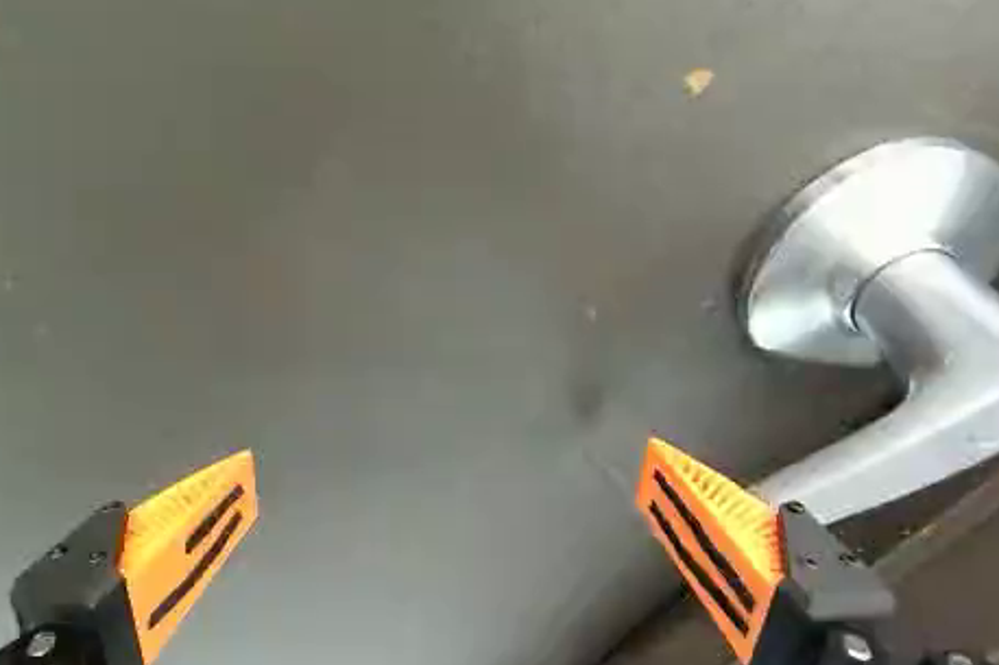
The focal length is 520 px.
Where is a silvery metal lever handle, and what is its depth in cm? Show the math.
Location: (869, 264)
Opposite edges: (813, 186), (946, 475)
Span in the image = sqrt((946 - 813)^2 + (475 - 186)^2) = 318 px
Actual span: about 8.8 cm
Distance from the camera = focal length * actual span / span in the image = 520 * 8.8 / 318 = 14.4 cm
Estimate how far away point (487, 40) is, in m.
0.13
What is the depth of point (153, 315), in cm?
17.7
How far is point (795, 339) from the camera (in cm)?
18.0
